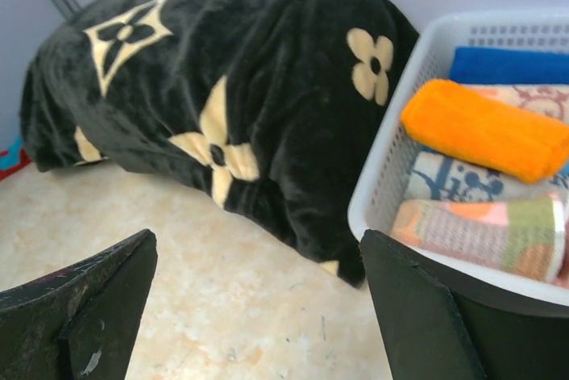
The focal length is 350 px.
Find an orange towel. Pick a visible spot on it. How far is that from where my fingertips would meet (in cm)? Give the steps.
Where the fingertips would meet: pixel (261, 236), depth ≈ 14.9 cm
Orange towel: pixel (500, 137), depth ≈ 29.9 cm
Ahead = object depth - fingertip depth = 29.9 - 14.9 = 15.0 cm
Right of the fingertips ≈ 20.2 cm
Down from the fingertips ≈ -6.5 cm
Distance = √(ahead² + right² + down²) = √(15.0² + 20.2² + (-6.5)²) = 26.0 cm
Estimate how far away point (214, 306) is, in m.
0.402
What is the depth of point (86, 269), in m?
0.096
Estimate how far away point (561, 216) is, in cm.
27.4
